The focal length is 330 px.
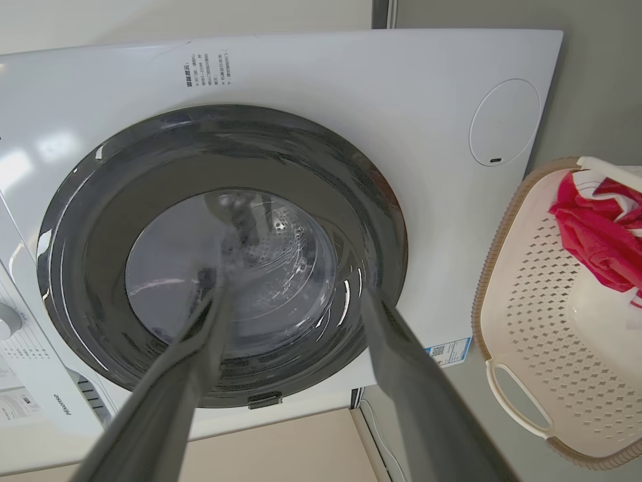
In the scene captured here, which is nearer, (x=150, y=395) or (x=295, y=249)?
(x=150, y=395)

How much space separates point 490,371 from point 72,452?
1.39m

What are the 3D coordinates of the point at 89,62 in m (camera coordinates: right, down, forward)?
(-0.233, -0.180, 0.301)

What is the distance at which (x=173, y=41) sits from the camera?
0.32m

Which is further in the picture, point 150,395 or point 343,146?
point 343,146

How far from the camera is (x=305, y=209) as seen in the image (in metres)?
0.42

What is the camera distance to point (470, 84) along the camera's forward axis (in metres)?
0.41

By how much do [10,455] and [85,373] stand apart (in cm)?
99.1

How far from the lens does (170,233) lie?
1.392 ft

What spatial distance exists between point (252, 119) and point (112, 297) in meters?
0.30

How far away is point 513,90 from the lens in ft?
1.43

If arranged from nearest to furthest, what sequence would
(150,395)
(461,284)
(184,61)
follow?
(150,395)
(184,61)
(461,284)

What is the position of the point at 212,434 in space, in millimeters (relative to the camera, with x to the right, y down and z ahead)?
(-420, 751, 1217)

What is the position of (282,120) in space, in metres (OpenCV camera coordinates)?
(-0.041, -0.127, 0.342)

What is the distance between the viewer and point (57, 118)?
0.32 m

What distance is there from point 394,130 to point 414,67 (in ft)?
0.24

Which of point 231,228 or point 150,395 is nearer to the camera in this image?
point 150,395

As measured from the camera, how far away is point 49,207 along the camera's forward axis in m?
0.32

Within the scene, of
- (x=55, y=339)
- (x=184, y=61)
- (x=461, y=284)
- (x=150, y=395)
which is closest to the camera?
(x=150, y=395)

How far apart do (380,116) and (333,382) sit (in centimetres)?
49.0

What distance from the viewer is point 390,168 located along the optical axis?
442mm

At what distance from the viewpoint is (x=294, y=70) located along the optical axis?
0.35 metres

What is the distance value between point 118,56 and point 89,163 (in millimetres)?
113
